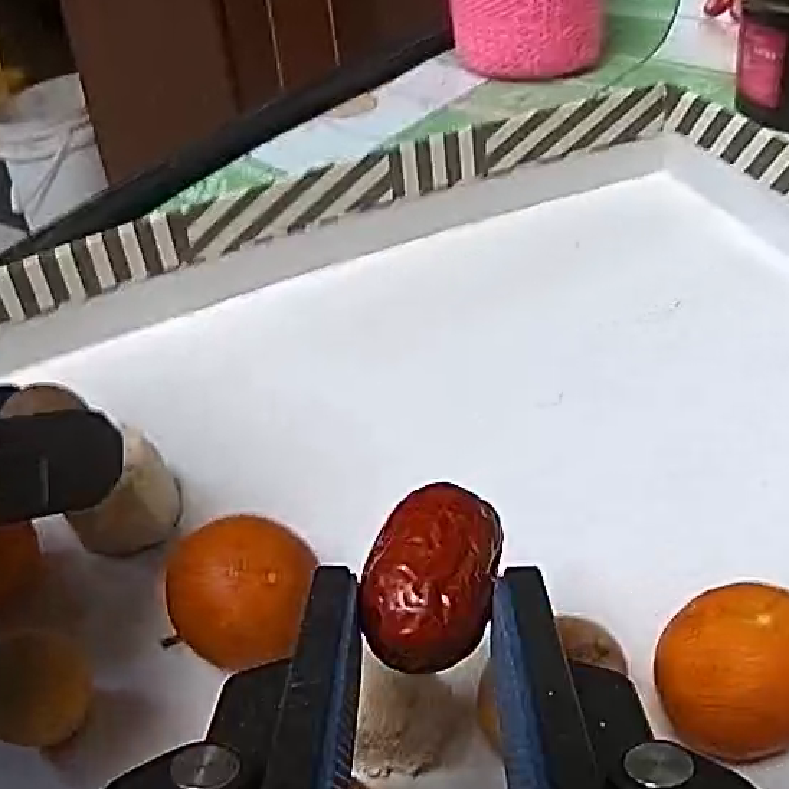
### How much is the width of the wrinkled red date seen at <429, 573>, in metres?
0.018

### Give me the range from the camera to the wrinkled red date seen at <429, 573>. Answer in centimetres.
11.8

